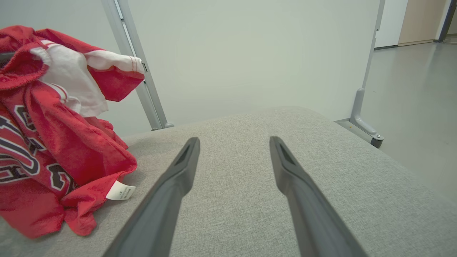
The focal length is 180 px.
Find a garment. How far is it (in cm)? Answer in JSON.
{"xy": [53, 142], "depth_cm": 21.6}
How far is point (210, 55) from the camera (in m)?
0.686
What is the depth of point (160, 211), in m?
0.064
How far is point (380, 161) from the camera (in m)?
0.274
